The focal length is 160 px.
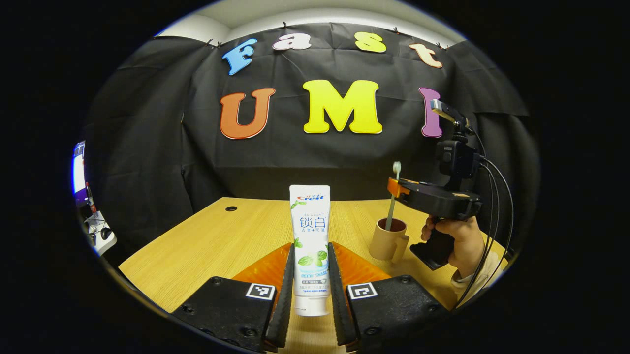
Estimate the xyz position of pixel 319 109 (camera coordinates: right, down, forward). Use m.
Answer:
(0.027, -0.338, 0.595)

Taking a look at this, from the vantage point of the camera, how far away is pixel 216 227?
419 millimetres

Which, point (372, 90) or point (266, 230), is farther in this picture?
point (372, 90)

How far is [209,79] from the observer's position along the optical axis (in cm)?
50.8

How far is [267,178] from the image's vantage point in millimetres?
674

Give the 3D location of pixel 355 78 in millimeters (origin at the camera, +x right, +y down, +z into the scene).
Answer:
(189, -522, 548)

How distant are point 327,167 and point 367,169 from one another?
18.0 cm

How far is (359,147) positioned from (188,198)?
857 millimetres

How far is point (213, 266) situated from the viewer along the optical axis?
0.831 feet

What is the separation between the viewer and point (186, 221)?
1.382ft

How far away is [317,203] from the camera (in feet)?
0.432

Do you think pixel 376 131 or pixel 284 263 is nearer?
pixel 284 263

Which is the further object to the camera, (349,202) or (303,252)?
(349,202)

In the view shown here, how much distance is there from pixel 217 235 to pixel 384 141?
743 millimetres

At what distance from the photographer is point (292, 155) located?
647mm

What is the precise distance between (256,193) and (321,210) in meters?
0.627

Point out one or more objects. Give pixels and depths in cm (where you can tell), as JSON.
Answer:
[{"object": "tan cup", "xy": [387, 239], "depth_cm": 28.3}, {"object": "pale toothbrush", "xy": [392, 206]}, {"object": "white toothpaste tube", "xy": [310, 231], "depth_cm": 12.4}, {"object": "wooden desktop", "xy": [216, 246], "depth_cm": 33.1}]

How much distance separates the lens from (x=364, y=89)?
1.828 ft
